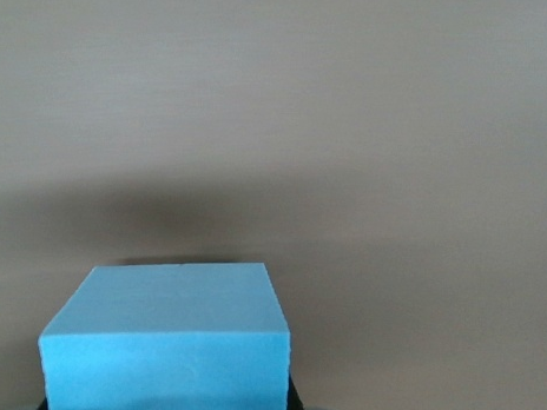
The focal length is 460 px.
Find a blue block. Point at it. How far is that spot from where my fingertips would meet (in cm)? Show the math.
Where the fingertips would meet: at (178, 380), depth: about 16.4 cm
Blue block: at (165, 358), depth: about 11.1 cm
Forward = object depth - fingertip depth = 11.1 - 16.4 = -5.3 cm
Right of the fingertips: about 0.0 cm
Down from the fingertips: about -2.5 cm
Straight-line distance = sqrt(forward^2 + right^2 + down^2) = sqrt((-5.3)^2 + 0.0^2 + (-2.5)^2) = 5.9 cm
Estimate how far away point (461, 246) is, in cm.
20.2
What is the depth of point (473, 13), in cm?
18.9
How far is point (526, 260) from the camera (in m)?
0.21
